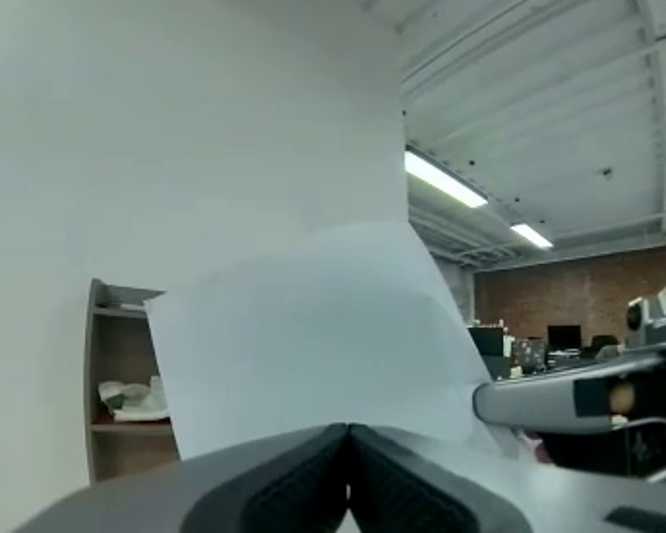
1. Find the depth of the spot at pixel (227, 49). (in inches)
Maybe 32.5 inches.
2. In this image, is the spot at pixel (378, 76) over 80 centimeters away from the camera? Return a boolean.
True
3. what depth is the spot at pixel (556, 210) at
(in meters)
The spot at pixel (556, 210) sits about 3.312 meters away.
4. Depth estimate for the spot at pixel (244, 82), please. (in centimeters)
That's 84.8 centimeters.
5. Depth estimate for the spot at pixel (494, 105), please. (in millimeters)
1891 millimeters from the camera.
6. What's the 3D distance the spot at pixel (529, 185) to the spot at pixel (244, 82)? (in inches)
I get 127.0 inches.
